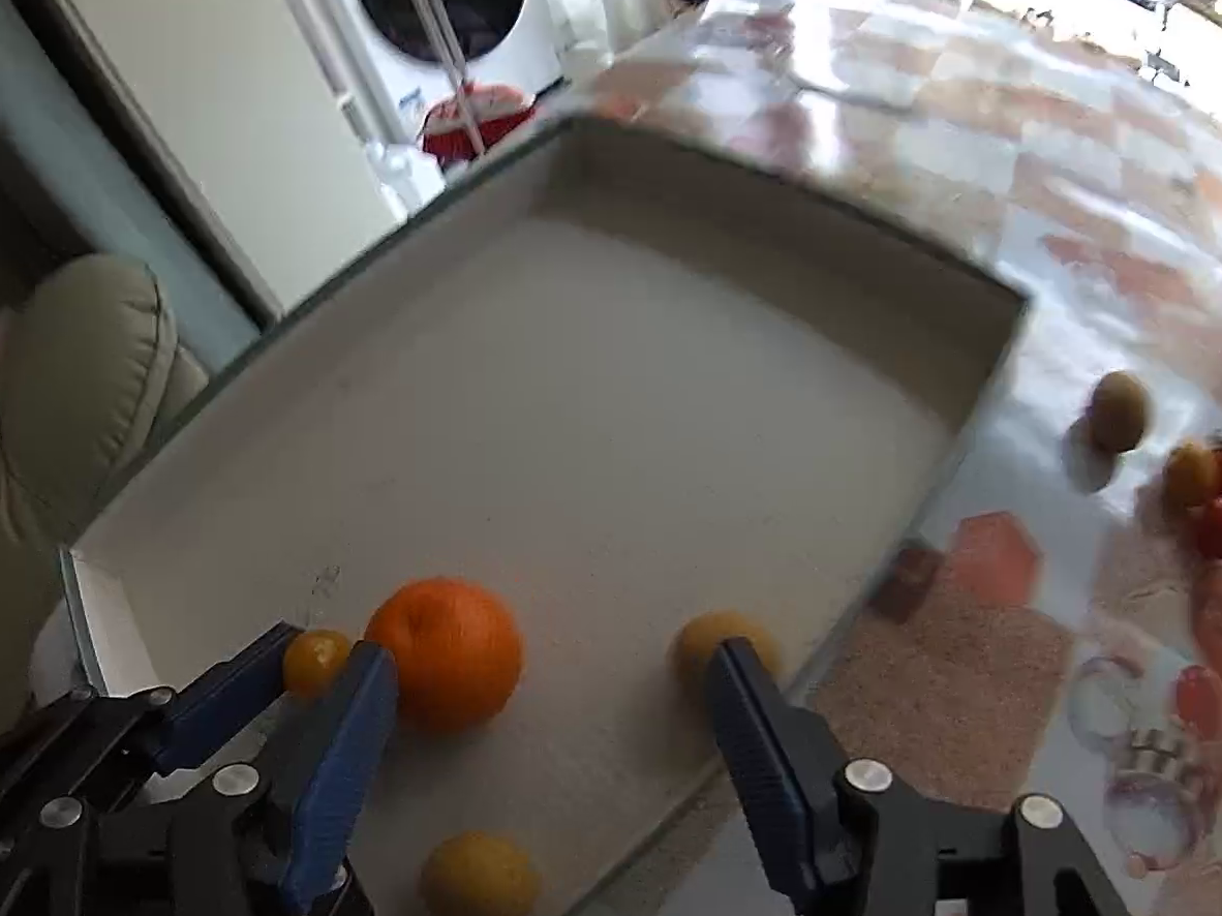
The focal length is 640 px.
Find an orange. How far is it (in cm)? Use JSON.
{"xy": [447, 652], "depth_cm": 13.7}
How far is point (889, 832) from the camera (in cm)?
6.2
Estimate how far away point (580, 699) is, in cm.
15.7
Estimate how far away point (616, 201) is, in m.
0.255
